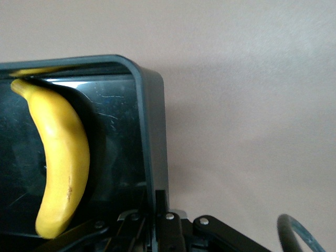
Input: what is distance of the banana at x=60, y=157 to the camera
Answer in inches.
Output: 6.9
Input: The banana at x=60, y=157 is how far from the point at x=213, y=32 (inches)?
Output: 7.6
Input: How far back from the lens is the point at x=159, y=70 (inches)?
Output: 9.0
Input: Which of the two, the point at x=71, y=124 or the point at x=267, y=196, is further from the camera?
Output: point at x=267, y=196
Input: Quick one: depth of the point at x=259, y=217 (inches)?
Output: 9.8
